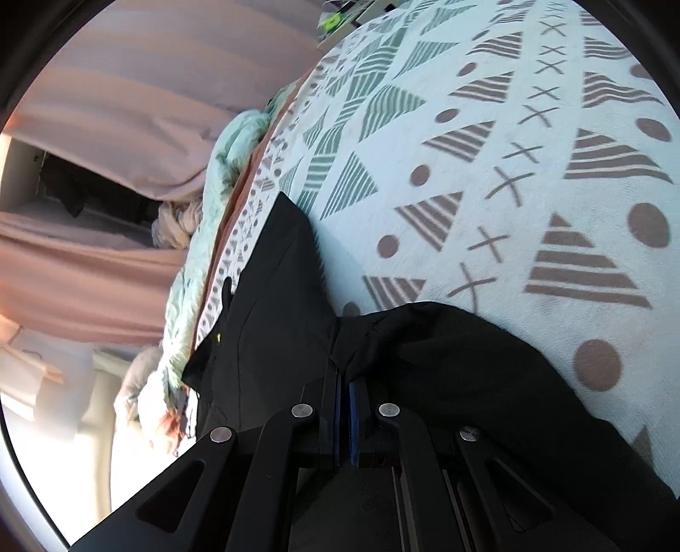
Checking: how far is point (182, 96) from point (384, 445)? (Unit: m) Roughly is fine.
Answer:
1.41 m
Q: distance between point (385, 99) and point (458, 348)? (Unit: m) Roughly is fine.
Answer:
0.21 m
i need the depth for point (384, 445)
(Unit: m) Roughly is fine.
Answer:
0.07 m
